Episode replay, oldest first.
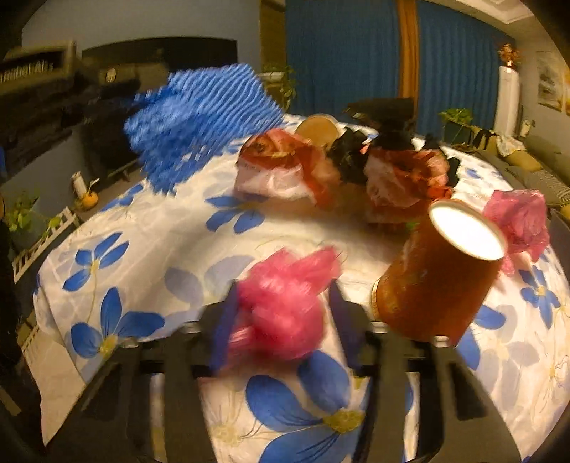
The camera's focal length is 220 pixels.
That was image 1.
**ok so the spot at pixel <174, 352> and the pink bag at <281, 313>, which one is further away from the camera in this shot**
the pink bag at <281, 313>

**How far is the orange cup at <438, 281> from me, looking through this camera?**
around 8.2 centimeters

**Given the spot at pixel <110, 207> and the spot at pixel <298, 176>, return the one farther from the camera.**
the spot at pixel <110, 207>

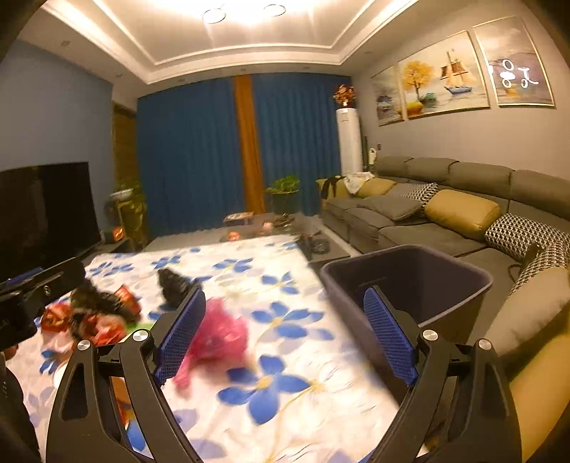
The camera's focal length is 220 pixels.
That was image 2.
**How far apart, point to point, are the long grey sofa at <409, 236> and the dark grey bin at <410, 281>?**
around 104.5 centimeters

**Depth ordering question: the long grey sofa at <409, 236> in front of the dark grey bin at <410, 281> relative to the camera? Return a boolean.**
false

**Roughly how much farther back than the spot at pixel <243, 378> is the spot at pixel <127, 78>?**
around 161.0 centimeters

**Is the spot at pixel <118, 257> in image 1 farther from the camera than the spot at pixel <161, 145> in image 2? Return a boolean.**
false

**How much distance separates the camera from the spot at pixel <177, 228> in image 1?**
around 23.2 centimeters

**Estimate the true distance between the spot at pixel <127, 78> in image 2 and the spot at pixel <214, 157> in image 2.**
around 190.5 centimeters

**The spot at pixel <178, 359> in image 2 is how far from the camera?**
around 7.4 centimeters

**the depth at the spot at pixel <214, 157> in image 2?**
around 312.1 centimeters

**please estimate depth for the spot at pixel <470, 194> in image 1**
around 28.2 centimeters

